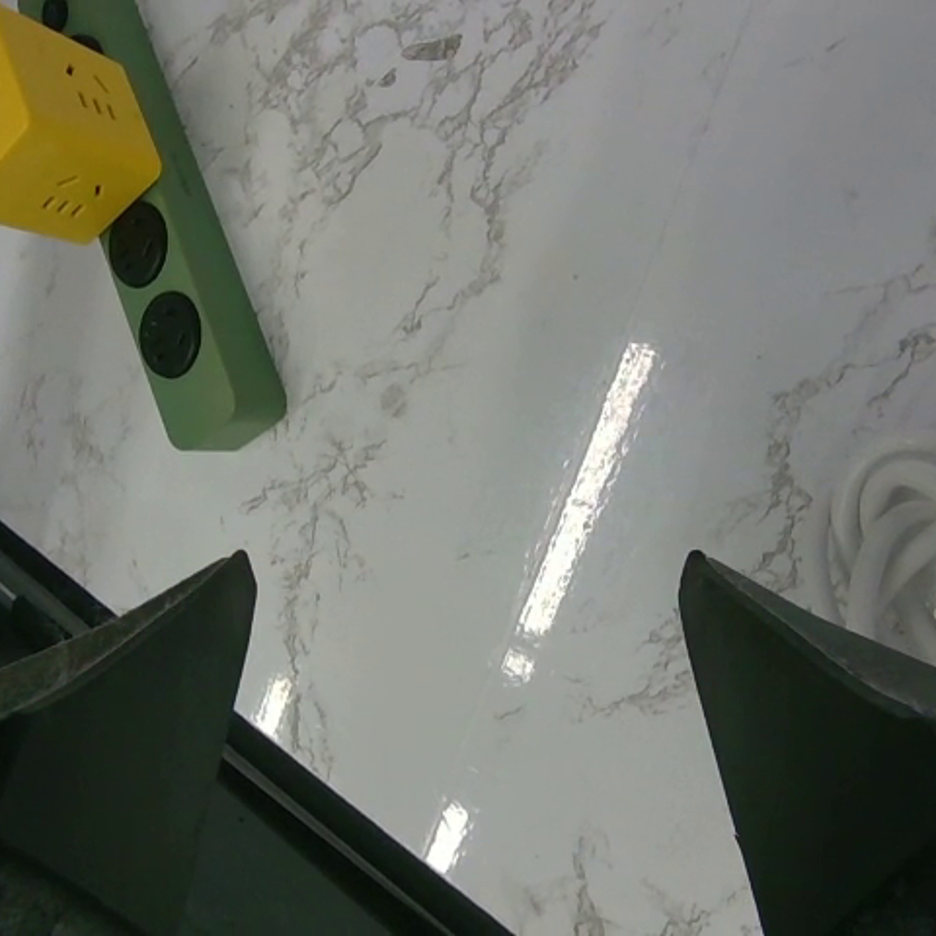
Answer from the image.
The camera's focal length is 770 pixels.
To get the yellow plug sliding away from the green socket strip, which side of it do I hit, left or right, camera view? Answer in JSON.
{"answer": "right"}

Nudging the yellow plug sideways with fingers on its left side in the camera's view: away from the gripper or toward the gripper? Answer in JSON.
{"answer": "toward the gripper"}

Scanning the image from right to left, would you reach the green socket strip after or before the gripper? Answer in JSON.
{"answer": "after"}

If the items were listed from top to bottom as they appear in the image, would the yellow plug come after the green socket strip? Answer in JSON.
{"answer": "no"}

